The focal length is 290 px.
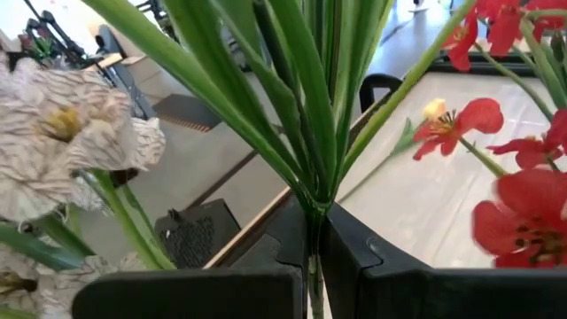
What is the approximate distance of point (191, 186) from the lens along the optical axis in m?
2.132

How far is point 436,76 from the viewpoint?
2.086ft

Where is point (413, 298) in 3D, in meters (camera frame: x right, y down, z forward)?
(0.017, 0.018, 0.038)

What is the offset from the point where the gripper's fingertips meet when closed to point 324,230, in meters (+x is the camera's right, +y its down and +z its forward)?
(0.001, 0.001, -0.024)

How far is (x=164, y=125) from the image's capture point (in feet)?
10.596

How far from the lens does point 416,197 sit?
0.402 metres

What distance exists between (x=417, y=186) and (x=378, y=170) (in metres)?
0.069

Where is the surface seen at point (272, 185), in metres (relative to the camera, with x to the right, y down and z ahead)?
(-0.089, 0.151, 1.868)

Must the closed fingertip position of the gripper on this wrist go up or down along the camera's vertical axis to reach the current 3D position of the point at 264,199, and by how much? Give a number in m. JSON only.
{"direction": "down", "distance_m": 0.213}

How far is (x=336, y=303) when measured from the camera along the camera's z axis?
0.077 meters

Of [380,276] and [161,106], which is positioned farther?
[161,106]

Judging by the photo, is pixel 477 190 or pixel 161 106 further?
pixel 161 106

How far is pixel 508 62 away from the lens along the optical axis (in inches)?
22.08

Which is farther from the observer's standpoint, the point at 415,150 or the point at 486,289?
the point at 415,150

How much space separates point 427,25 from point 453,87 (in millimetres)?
3183

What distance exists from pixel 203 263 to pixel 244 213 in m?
0.986

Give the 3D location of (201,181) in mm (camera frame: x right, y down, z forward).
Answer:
(-634, 141, 2149)

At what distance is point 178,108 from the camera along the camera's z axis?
11.506 feet

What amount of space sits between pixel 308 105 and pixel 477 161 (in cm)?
43.3

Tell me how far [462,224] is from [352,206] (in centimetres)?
14.1

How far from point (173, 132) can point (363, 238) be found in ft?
10.516

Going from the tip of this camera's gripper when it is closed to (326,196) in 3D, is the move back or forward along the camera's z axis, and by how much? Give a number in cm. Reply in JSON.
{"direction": "back", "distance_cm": 1.9}

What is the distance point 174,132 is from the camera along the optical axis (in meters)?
3.014

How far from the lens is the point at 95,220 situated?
216.5cm

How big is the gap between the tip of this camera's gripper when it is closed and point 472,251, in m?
0.302

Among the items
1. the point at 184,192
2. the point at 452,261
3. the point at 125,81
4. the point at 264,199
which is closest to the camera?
the point at 452,261

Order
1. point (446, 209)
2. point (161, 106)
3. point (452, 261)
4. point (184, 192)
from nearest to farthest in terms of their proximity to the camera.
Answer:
point (452, 261), point (446, 209), point (184, 192), point (161, 106)
